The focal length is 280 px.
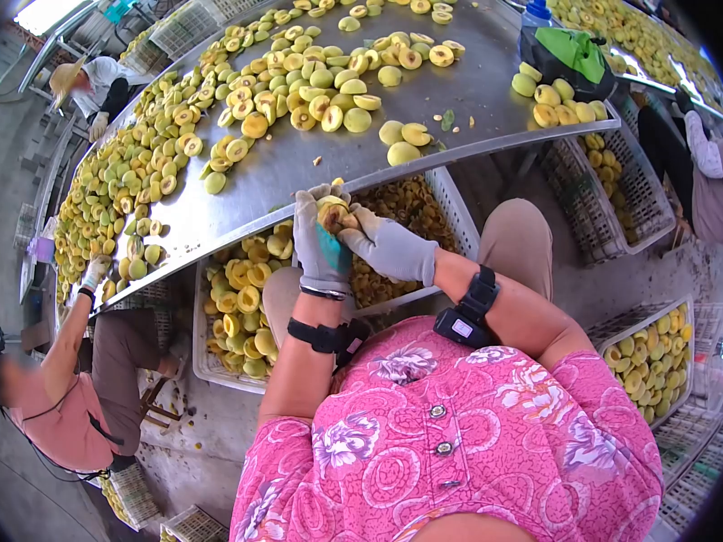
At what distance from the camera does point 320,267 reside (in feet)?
1.154

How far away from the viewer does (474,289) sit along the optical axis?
0.309 metres

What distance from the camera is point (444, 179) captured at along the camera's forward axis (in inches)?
24.71

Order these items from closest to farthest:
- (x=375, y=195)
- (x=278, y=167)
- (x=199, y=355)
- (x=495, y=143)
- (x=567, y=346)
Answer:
(x=567, y=346) → (x=495, y=143) → (x=278, y=167) → (x=199, y=355) → (x=375, y=195)

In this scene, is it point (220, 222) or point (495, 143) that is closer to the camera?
point (495, 143)

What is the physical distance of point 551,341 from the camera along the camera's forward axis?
0.273 meters

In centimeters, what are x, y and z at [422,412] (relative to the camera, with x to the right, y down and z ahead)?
(5.7, 12.8, 22.4)

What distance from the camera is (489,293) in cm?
30.4

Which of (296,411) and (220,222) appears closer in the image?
(296,411)

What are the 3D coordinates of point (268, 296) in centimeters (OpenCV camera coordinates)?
(-18.1, 5.0, 52.2)

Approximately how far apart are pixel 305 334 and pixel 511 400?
0.259m

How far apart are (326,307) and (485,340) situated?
21.2 cm

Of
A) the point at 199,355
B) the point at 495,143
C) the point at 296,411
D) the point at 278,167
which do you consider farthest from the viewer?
the point at 199,355

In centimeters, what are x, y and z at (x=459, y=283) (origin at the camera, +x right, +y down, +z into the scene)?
(11.9, 1.5, 32.3)

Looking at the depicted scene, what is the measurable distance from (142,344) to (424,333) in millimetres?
990

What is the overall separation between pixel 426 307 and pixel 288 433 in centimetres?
74.5

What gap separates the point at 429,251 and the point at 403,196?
55.2 cm

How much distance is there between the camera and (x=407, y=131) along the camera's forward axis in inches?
19.19

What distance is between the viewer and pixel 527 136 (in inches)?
16.15

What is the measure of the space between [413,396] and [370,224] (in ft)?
0.709

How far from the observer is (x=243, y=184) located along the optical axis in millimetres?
592

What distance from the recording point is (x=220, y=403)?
94.8 centimetres

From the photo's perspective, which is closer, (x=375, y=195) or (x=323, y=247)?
(x=323, y=247)
